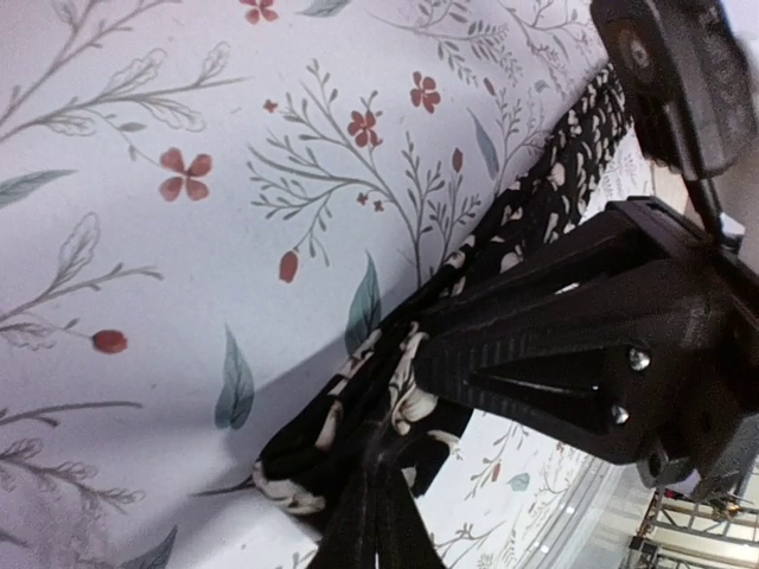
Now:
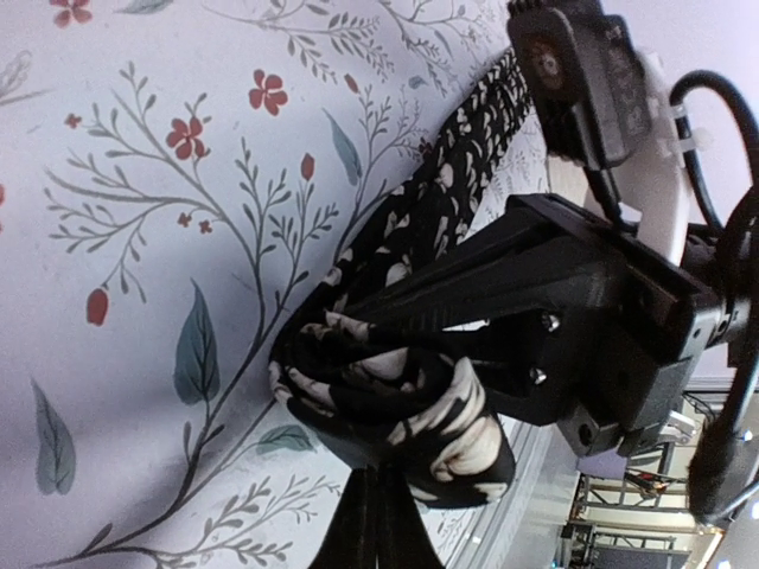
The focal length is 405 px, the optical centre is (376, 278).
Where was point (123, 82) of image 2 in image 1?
[310, 76]
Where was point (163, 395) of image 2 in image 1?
[334, 348]
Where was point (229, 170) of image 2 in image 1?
[397, 158]
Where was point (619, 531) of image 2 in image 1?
[683, 556]
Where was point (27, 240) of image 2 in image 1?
[232, 204]
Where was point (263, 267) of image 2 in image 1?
[422, 245]
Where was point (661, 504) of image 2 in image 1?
[729, 533]
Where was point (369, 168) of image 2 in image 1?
[505, 165]
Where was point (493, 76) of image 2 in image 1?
[602, 80]
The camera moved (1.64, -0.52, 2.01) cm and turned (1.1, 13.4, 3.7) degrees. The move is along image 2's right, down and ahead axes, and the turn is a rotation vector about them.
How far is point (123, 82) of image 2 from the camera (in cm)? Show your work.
In image 1: (310, 76)
Lens distortion: too large to triangulate
Depth ≈ 8.0 cm
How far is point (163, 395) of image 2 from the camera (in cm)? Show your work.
In image 1: (334, 348)
Lens distortion: too large to triangulate
Depth ≈ 8.9 cm
